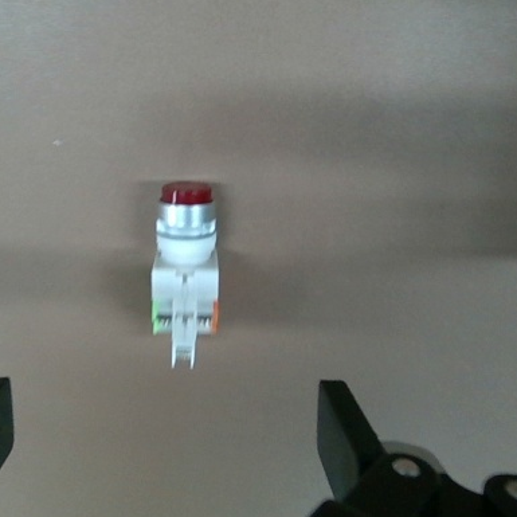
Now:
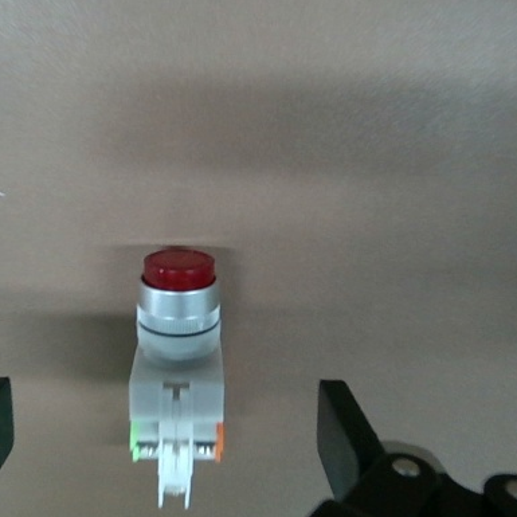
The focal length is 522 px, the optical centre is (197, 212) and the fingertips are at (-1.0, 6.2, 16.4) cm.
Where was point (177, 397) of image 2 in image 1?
[185, 282]
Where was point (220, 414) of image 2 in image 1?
[216, 294]
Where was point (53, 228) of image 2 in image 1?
[95, 169]
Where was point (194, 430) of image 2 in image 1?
[197, 306]
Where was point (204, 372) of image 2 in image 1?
[204, 264]
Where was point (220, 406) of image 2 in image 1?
[216, 288]
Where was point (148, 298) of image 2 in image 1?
[164, 213]
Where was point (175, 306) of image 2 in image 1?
[183, 218]
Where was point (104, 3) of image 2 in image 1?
[132, 4]
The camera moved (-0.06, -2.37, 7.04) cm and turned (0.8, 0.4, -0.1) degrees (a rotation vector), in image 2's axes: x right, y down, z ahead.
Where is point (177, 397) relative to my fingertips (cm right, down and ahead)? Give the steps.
Match in image 1: (185, 282)
Lens distortion: small
With the camera's turn undone = (185, 282) rotated by (-0.8, -0.4, 0.1) degrees = (181, 289)
Parallax in y = 289 - 397 = -108 px
Pixels from centre = 289 - 212 = 77 px
Depth = (focal length * move down - pixels from centre * move ahead) / parallax = (522 * (-2.37) - 77 * 7.04) / (-108) = (-1237.14 - 542.08) / (-108) = -1779.22 / (-108) = 16.5 cm
Right of the camera = (x - centre x) * depth / focal length = (177 - 197) * 16.5 / 522 = -0.6 cm
Down from the camera = (y - centre y) * depth / focal length = (397 - 212) * 16.5 / 522 = 5.8 cm
From the fingertips = (right, down, depth) - fingertips = (-0.6, 5.8, 16.5) - (-1.0, 6.2, 16.4) = (0.4, -0.4, 0.1) cm
Is that point where the fingertips would close? yes
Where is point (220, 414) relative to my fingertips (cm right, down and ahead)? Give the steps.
Match in image 1: (216, 294)
Lens distortion: small
With the camera's turn undone = (216, 294) rotated by (-0.8, -0.4, 0.1) degrees = (212, 301)
Parallax in y = 301 - 414 = -113 px
Pixels from centre = 301 - 212 = 89 px
Depth = (focal length * move down - pixels from centre * move ahead) / parallax = (522 * (-2.37) - 89 * 7.04) / (-113) = (-1237.14 - 626.56) / (-113) = -1863.7 / (-113) = 16.5 cm
Right of the camera = (x - centre x) * depth / focal length = (220 - 197) * 16.5 / 522 = 0.7 cm
Down from the camera = (y - centre y) * depth / focal length = (414 - 212) * 16.5 / 522 = 6.4 cm
From the fingertips = (right, down, depth) - fingertips = (0.7, 6.4, 16.5) - (-1.0, 6.2, 16.4) = (1.7, 0.2, 0.1) cm
Is that point where the fingertips would close? yes
